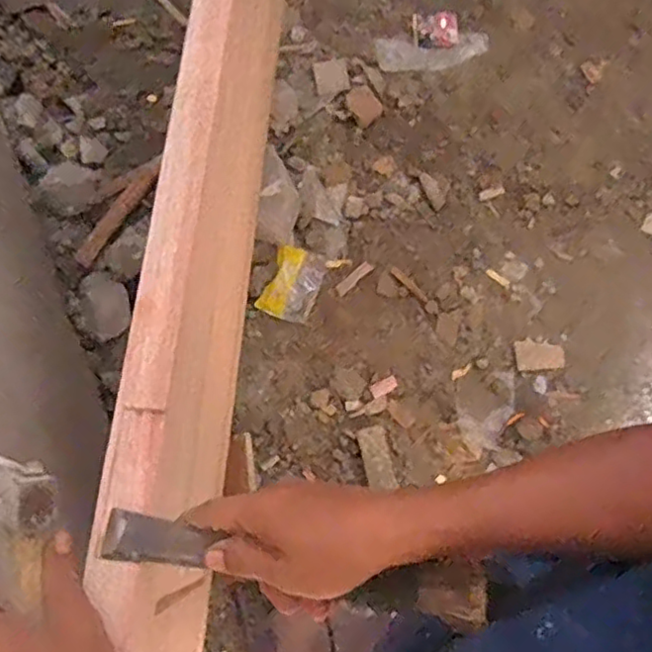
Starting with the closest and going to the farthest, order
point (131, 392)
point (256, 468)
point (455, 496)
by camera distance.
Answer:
1. point (455, 496)
2. point (131, 392)
3. point (256, 468)

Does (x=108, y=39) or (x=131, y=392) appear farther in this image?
(x=108, y=39)

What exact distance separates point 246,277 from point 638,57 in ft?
3.40

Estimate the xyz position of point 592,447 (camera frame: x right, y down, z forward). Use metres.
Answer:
(0.157, 0.072, 0.383)

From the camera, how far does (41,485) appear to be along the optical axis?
389 millimetres

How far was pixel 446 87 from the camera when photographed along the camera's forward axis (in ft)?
4.55

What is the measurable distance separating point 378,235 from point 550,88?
1.621 feet

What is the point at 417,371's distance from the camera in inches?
50.80

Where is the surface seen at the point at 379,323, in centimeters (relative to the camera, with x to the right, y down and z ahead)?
(10.8, -0.6, 131.7)

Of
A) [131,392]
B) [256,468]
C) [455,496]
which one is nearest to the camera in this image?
[455,496]

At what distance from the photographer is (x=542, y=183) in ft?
4.44

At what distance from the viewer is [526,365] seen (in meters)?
1.28

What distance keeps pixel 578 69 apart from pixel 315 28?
0.58 metres

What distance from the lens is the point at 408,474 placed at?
1.22m

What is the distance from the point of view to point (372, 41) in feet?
4.63

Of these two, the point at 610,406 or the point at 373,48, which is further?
the point at 373,48

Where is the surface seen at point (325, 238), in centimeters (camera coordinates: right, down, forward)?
(-0.2, -17.9, 133.6)

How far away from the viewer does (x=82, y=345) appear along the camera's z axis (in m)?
1.26

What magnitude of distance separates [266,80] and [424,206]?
42.1 centimetres

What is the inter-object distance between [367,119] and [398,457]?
713 mm

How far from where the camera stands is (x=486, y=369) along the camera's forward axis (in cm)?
128.1

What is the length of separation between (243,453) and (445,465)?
38.2 cm

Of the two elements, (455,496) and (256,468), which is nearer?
(455,496)
